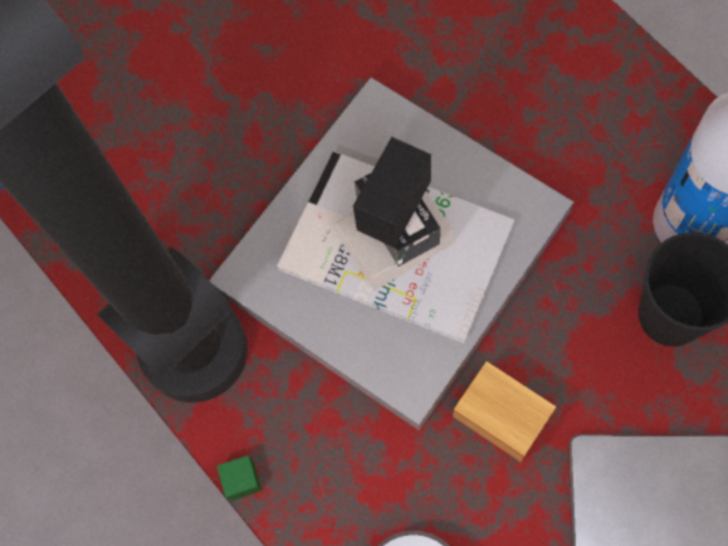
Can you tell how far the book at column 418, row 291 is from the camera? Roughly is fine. 95cm.
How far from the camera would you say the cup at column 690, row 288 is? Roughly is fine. 96cm.
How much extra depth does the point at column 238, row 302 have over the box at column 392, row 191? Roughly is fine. 13cm.
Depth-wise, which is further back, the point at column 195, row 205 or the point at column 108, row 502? The point at column 108, row 502.
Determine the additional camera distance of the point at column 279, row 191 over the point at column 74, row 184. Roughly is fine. 41cm.
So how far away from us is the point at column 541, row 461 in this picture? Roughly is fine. 93cm.
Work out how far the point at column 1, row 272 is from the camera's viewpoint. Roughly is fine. 202cm.
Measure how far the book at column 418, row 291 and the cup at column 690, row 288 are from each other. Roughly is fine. 25cm.
